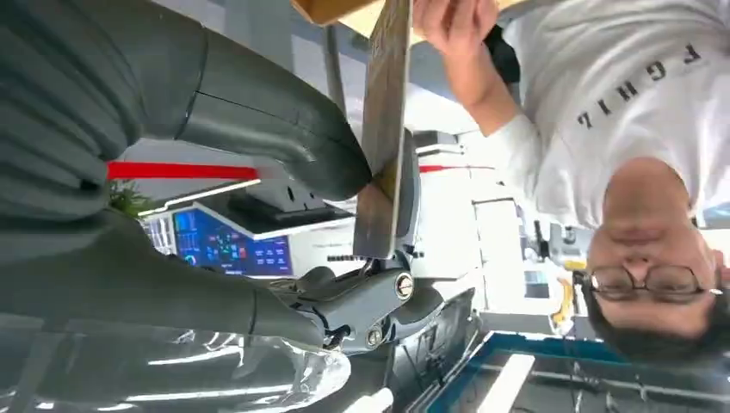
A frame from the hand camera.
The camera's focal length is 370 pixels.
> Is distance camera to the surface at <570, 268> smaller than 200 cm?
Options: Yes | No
Yes
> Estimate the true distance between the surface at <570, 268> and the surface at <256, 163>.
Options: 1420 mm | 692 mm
1420 mm
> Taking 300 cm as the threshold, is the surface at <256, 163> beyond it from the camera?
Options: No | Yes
No
